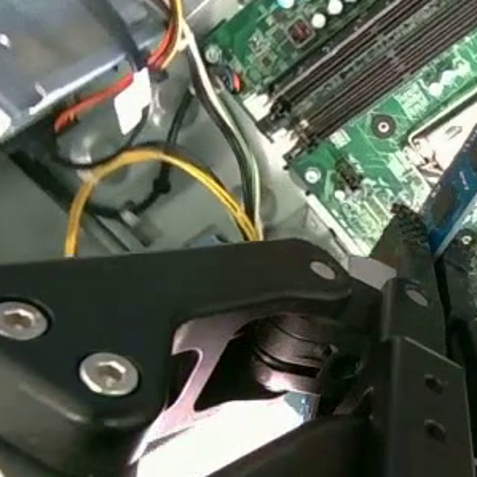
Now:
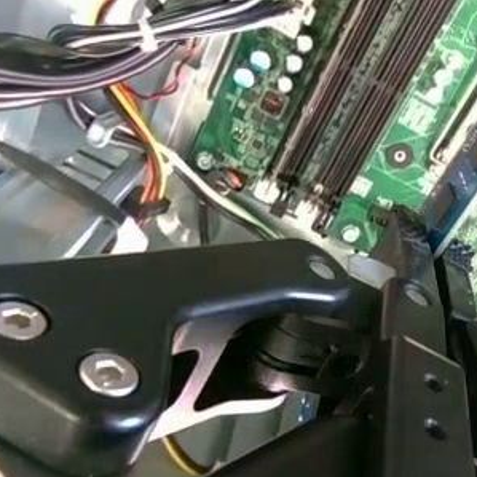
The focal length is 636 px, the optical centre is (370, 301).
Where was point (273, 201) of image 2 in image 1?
[261, 117]
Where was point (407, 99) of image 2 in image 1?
[410, 82]
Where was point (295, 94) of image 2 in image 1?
[321, 34]
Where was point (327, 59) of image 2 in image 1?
[365, 18]
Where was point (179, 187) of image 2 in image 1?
[181, 67]
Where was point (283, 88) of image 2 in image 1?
[315, 23]
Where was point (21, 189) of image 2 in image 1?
out of view
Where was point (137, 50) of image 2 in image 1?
out of view
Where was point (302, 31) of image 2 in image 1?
out of view
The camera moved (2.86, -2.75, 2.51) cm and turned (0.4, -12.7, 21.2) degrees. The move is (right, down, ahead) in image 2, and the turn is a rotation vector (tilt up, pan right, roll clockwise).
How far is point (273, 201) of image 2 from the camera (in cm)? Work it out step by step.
In image 1: (261, 117)
Lens distortion: small
Corrected for the turn = (261, 117) rotated by (-0.4, 12.7, -21.2) degrees = (343, 151)
Parallax in x = 343 - 273 = 70 px
Pixels from centre = 343 - 370 = -27 px
Depth = (focal length · move right - pixels from centre · move ahead) / parallax = (636 · 2.86 - (-27) · 2.51) / 70 = (1818.96 - (-67.77)) / 70 = 1886.73 / 70 = 27.0 cm
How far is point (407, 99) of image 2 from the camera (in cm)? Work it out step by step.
In image 1: (410, 82)
Lens distortion: small
Corrected for the turn = (410, 82) rotated by (-0.4, 12.7, -21.2) degrees = (467, 56)
Parallax in x = 467 - 407 = 60 px
Pixels from centre = 467 - 370 = 97 px
Depth = (focal length · move right - pixels from centre · move ahead) / parallax = (636 · 2.86 - 97 · 2.51) / 60 = (1818.96 - 243.47) / 60 = 1575.49 / 60 = 26.3 cm
